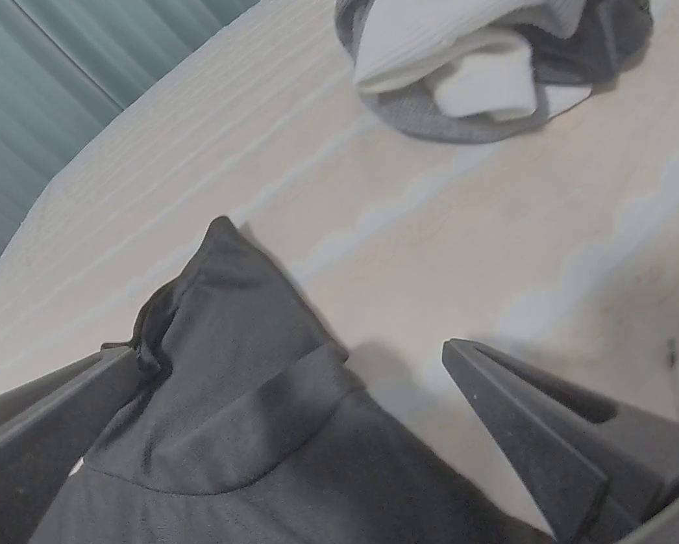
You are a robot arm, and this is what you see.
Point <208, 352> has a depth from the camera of 0.169 meters.
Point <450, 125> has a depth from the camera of 0.153 meters.
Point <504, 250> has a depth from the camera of 0.129 meters.
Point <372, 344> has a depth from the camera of 0.138 meters.
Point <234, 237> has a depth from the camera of 0.195 meters.
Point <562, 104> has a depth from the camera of 0.134 meters.
